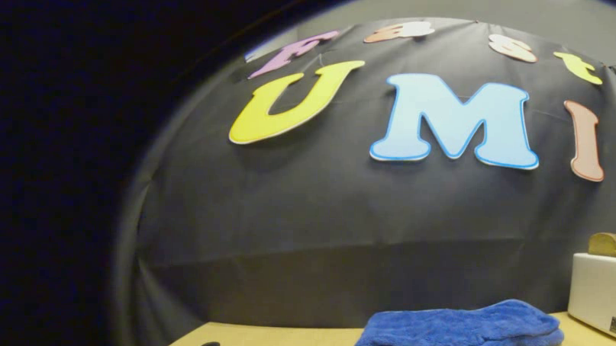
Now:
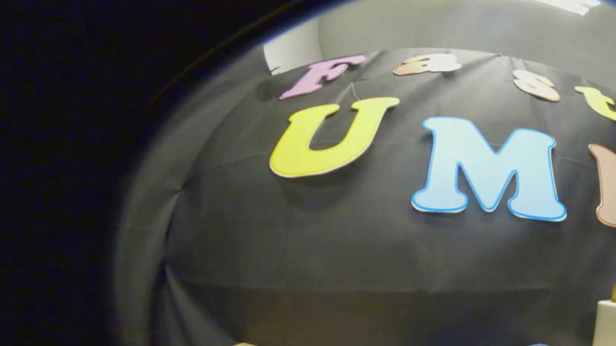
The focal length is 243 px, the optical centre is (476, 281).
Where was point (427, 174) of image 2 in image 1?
[387, 124]
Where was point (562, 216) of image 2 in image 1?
[534, 165]
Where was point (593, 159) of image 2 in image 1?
[568, 114]
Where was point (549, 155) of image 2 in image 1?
[521, 107]
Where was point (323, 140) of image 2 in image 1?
[282, 105]
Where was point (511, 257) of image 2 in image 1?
[478, 207]
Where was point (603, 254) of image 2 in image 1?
[578, 208]
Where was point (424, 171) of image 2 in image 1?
[384, 122]
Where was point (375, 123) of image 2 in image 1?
[337, 83]
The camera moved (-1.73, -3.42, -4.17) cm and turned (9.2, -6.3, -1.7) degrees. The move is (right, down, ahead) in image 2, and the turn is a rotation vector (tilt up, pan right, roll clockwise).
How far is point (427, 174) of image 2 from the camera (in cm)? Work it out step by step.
Match in image 1: (387, 124)
Lens distortion: too large to triangulate
Depth by eye ≈ 52.8 cm
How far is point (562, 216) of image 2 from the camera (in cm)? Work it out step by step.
Match in image 1: (534, 165)
Lens distortion: too large to triangulate
Depth by eye ≈ 58.9 cm
